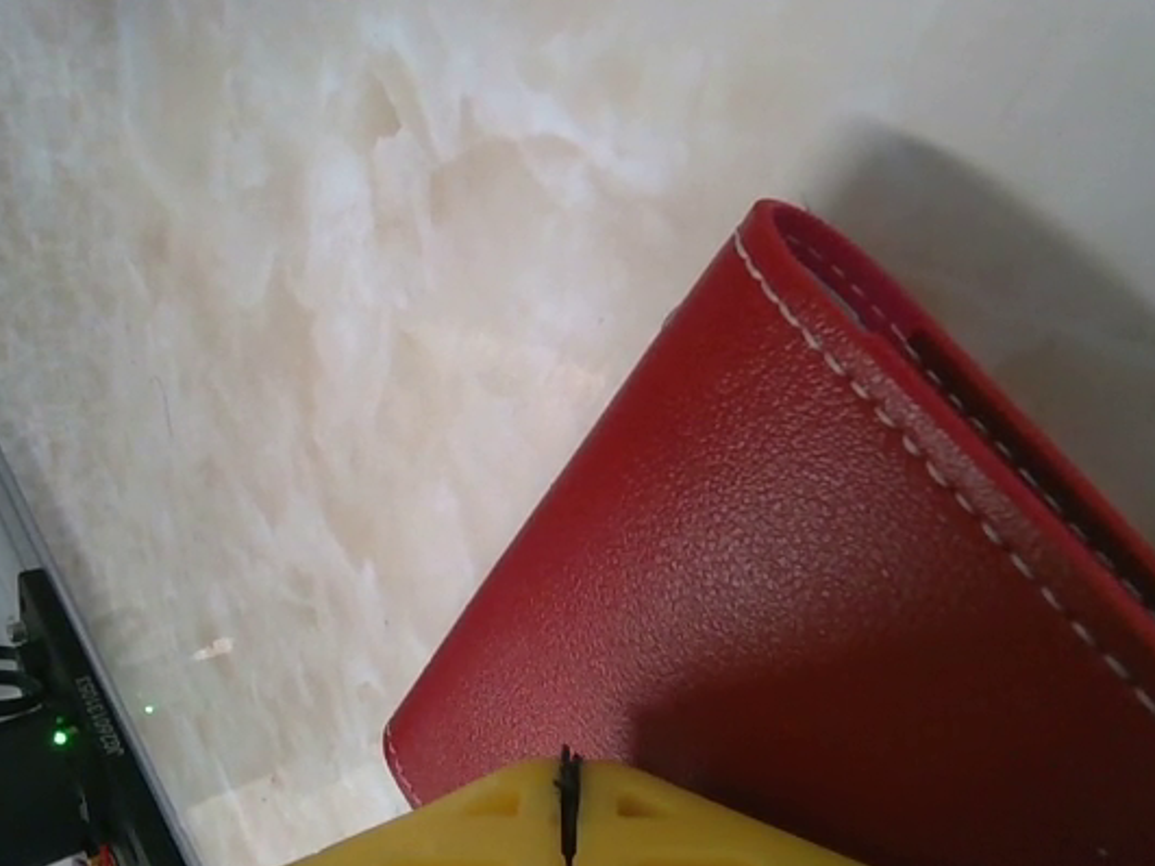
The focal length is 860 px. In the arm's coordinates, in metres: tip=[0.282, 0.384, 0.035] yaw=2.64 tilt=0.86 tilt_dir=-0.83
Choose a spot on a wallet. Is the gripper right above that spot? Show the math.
Wallet: at (814, 586)
Going straight down, the gripper lands at: (717, 729)
Error right in the picture ≈ 0.024 m
Error up in the picture ≈ 0.029 m
Picture right, in the arm's axes = (cos(yaw), sin(yaw)) = (cos(2.64), sin(2.64)) = (-0.877, 0.481)
Picture up, in the arm's axes = (-sin(yaw), cos(yaw)) = (-0.481, -0.877)
Move = error right * picture right + error up * picture up = 0.024 * (-0.877, 0.481) + 0.029 * (-0.481, -0.877) = (-0.035, -0.014) m
Goal = tip + move = (0.282, 0.384) + (-0.035, -0.014) = (0.247, 0.370) m
Length of the move = sqrt((-0.035)^2 + (-0.014)^2) = 0.038 m
Lined up (within 0.02 m)? 0.038 >= 0.02, so no
